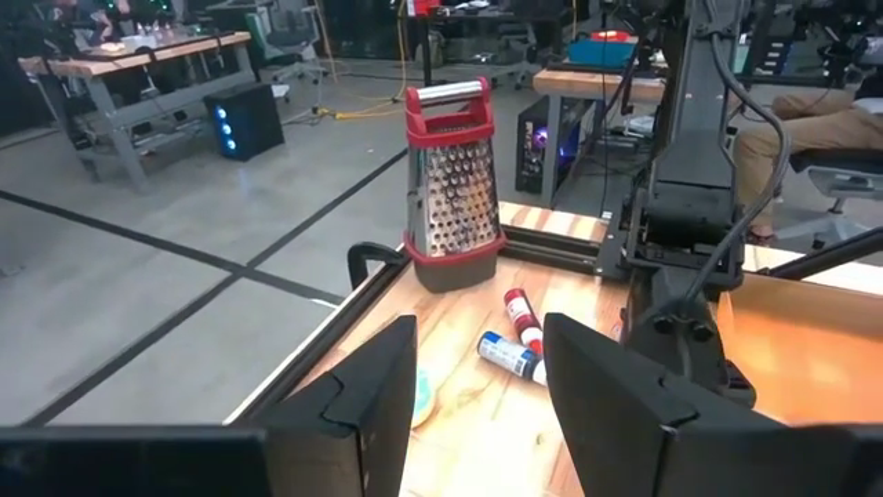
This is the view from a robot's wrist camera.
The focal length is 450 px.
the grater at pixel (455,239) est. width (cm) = 12.5
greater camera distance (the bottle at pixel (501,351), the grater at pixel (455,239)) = grater
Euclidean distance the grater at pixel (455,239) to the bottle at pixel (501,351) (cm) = 18.8
